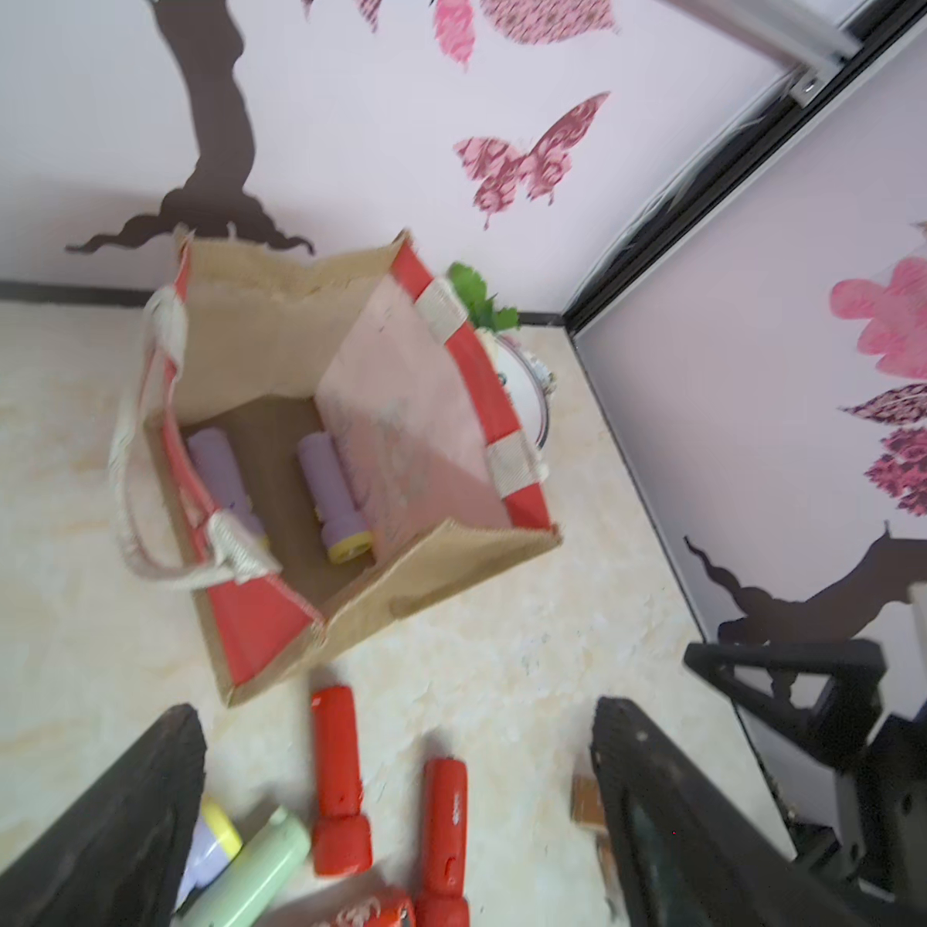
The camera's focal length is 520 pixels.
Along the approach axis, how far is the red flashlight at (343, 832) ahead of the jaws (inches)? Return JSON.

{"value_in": 6.4}

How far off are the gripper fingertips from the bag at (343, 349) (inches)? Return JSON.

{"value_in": 16.9}

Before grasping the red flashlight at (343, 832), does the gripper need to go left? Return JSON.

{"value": true}

